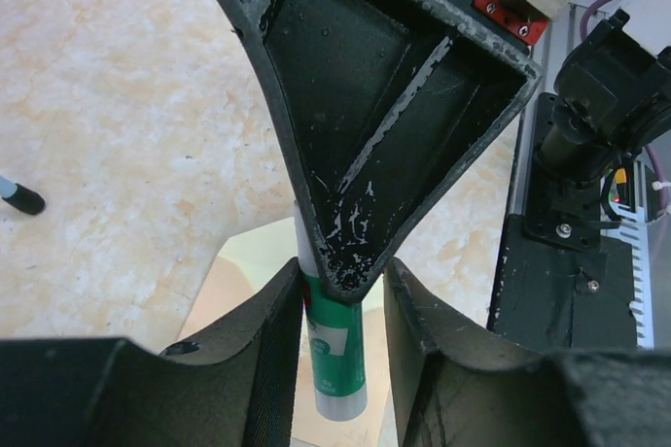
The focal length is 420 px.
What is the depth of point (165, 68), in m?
0.464
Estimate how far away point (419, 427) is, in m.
0.078
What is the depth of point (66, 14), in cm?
50.0
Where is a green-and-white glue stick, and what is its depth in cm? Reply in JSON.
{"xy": [333, 318], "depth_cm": 13.3}
